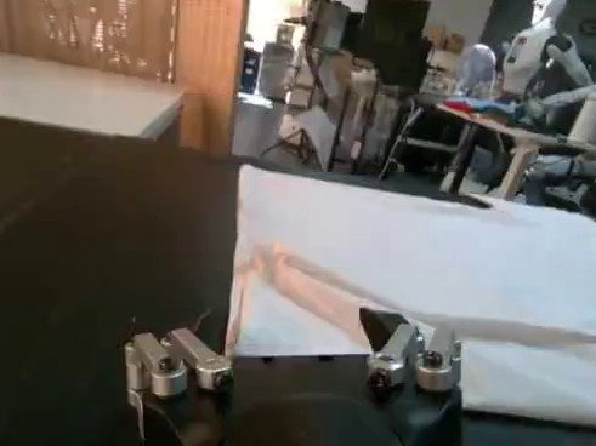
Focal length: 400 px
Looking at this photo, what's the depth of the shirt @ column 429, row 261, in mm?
414 mm
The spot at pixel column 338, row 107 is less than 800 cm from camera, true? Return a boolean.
true
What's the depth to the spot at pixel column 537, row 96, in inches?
109.1 in
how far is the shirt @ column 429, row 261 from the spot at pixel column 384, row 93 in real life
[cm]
223.4 cm
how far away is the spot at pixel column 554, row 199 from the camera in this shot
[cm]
317.9 cm
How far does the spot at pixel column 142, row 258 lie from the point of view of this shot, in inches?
12.4 in
